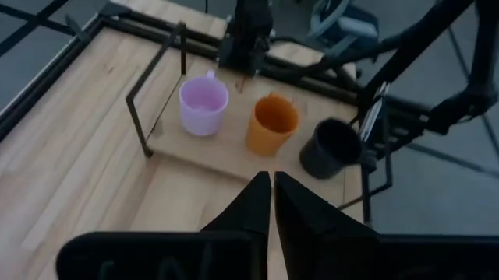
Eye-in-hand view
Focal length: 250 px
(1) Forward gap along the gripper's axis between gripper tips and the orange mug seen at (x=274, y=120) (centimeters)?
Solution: Approximately 40.7cm.
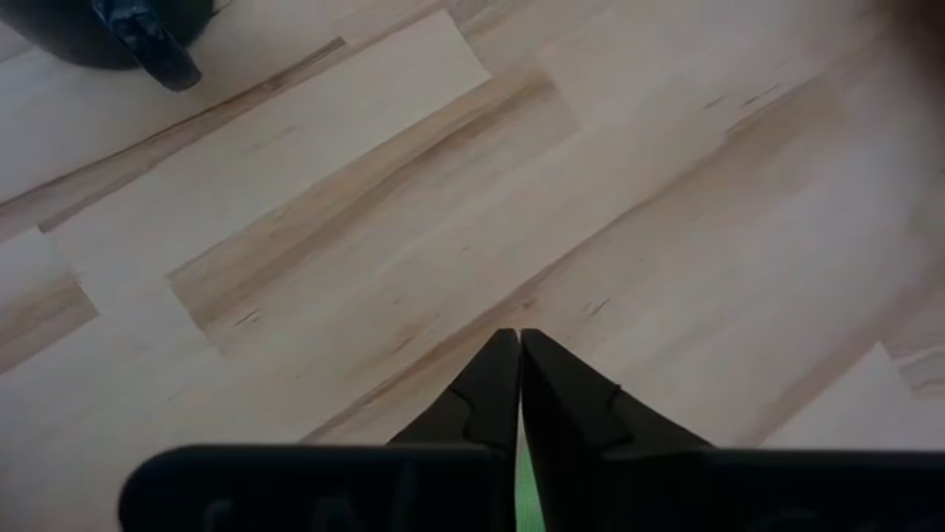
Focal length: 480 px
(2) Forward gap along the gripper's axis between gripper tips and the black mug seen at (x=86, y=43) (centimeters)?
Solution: Approximately 10.9cm.
